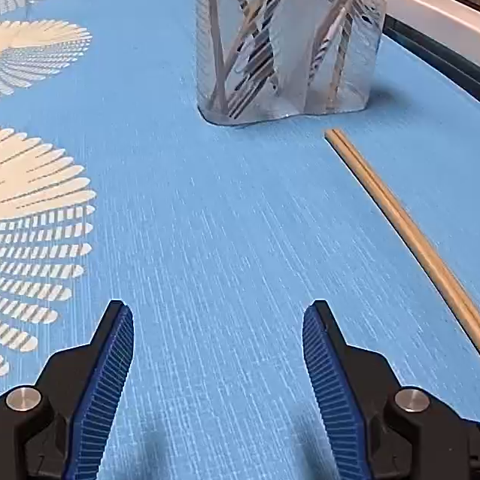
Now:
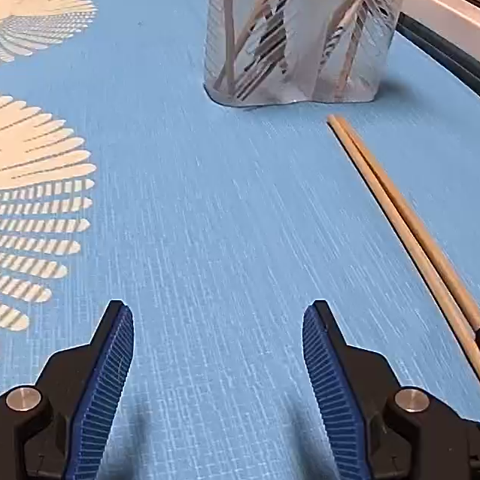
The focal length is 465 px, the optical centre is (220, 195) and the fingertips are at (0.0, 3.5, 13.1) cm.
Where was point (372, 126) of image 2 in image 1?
[364, 135]
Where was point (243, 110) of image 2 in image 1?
[236, 128]
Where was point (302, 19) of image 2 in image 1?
[287, 34]
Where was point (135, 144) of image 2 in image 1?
[131, 168]
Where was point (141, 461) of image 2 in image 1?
[145, 468]
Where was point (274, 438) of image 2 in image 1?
[270, 441]
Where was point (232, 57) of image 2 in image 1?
[223, 77]
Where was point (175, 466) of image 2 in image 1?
[177, 471]
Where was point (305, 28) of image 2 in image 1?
[292, 43]
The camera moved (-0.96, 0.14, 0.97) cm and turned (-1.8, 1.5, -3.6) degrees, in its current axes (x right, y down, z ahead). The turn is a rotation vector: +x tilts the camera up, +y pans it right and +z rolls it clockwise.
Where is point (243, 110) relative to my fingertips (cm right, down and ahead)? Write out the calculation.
Same point in image 1: (236, 128)
Lens distortion: small
Corrected for the turn = (236, 128) rotated by (1.8, -1.5, 3.6) degrees = (229, 114)
Parallax in x = 229 − 243 = -14 px
Pixels from centre = 229 − 220 = 9 px
Depth = (focal length × move right − pixels from centre × move ahead) ÷ parallax = (465 × (-0.96) − 9 × 0.97) ÷ (-14) = (-446.4 − 8.73) ÷ (-14) = -455.13 ÷ (-14) = 32.5 cm
Right of the camera ≈ 1.6 cm
Down from the camera ≈ -6.1 cm
Offset = (right, down, depth) − fingertips = (1.6, -6.1, 32.5) − (0.0, 3.5, 13.1) = (1.6, -9.6, 19.4) cm
If I closed now, would that point be between the fingertips? no
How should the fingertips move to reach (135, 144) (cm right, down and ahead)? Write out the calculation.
Same point in image 1: (131, 168)
Lens distortion: too large to triangulate
Estimated depth ≈ 27.5 cm
Right of the camera = (x − centre x) × depth ÷ focal length = (135 − 220) × 27.5 ÷ 465 = -5.0 cm
Down from the camera = (y − centre y) × depth ÷ focal length = (144 − 195) × 27.5 ÷ 465 = -3.0 cm
Offset = (right, down, depth) − fingertips = (-5.0, -3.0, 27.5) − (0.0, 3.5, 13.1) = (-5.0, -6.5, 14.4) cm
If I closed now, would that point be between the fingertips? no
